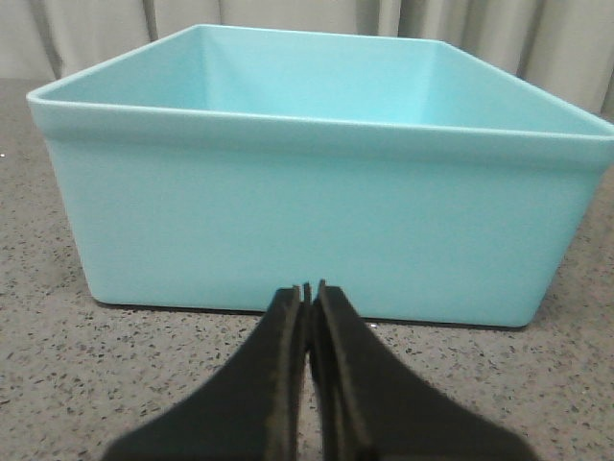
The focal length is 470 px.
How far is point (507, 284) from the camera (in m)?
0.22
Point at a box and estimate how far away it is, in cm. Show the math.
Position in the image: (235, 163)
Edges: (51, 158), (594, 189)
Span in the image = √((594 − 51)² + (189 − 158)²) = 544 px
Real span ≈ 22.0 cm
Distance = focal length × real span ÷ span in the image = 470 × 22.0 ÷ 544 = 19.0 cm
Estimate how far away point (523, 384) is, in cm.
20.2
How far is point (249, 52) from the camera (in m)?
0.46
